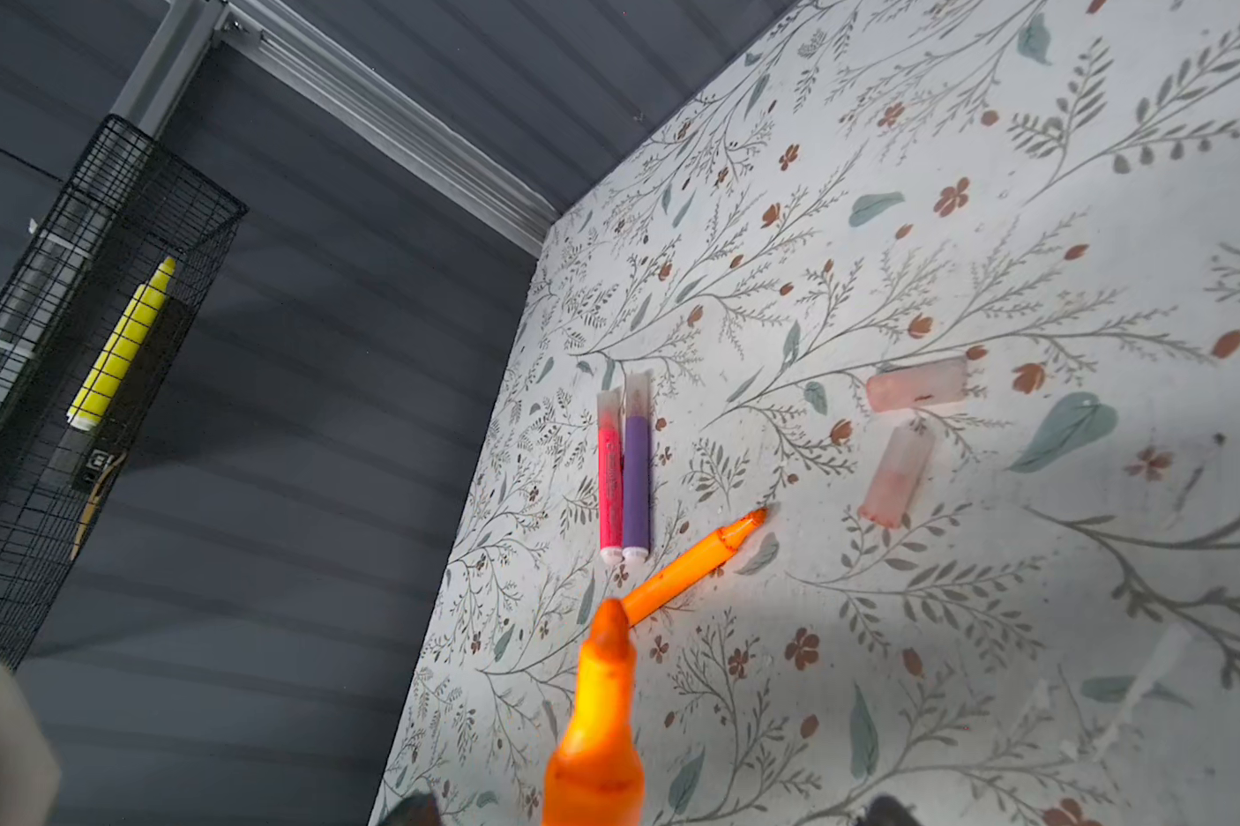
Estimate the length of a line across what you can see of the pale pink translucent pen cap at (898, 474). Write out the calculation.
Actual span: about 4.4 cm
Opposite edges: (877, 523), (922, 420)
Span in pixels = sqrt((922 - 877)^2 + (523 - 420)^2) = 112 px
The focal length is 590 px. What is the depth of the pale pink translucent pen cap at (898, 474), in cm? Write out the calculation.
Depth = focal length * actual span / span in pixels = 590 * 4.4 / 112 = 23.2 cm
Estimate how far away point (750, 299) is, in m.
0.362
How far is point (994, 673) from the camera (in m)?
0.191
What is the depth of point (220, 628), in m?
0.537
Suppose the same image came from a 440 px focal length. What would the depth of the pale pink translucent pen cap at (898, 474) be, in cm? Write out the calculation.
Depth = focal length * actual span / span in pixels = 440 * 4.4 / 112 = 17.3 cm
